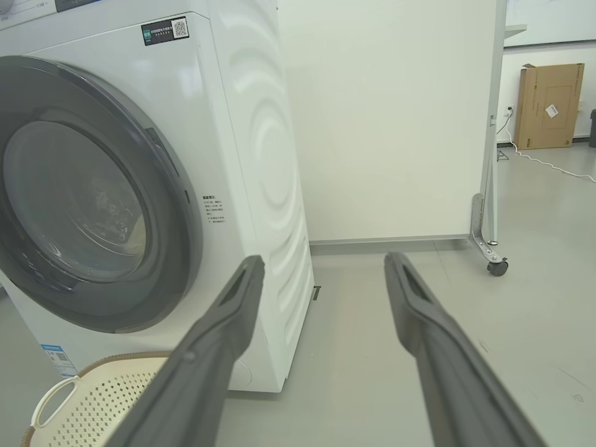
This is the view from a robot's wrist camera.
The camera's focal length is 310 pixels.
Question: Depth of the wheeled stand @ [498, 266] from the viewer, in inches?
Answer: 36.0 inches

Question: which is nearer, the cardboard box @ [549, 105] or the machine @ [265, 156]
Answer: the machine

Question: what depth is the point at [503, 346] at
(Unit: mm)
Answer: 675 millimeters

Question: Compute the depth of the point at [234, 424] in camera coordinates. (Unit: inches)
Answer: 24.0 inches

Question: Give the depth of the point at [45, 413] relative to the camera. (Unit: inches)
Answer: 29.3 inches

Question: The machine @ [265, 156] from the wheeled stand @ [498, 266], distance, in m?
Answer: 0.814 meters

